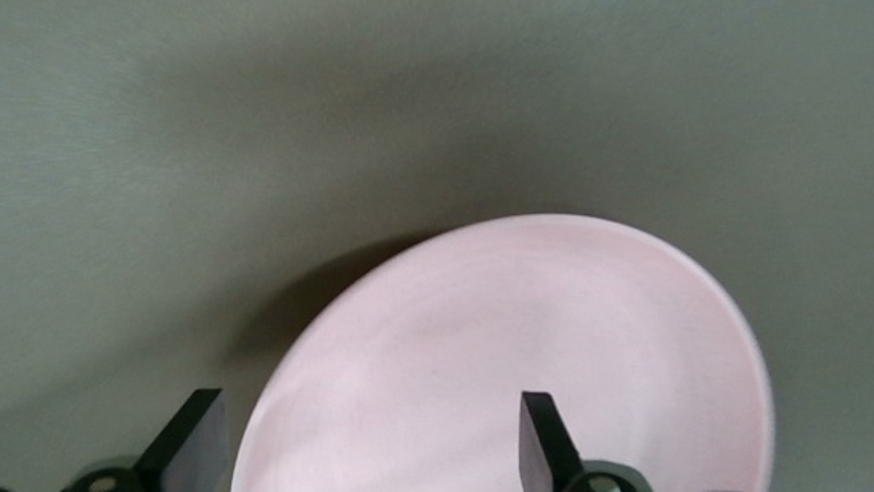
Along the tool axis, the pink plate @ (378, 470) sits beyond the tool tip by 7.1 cm.
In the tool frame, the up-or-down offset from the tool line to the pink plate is 4.7 cm down.
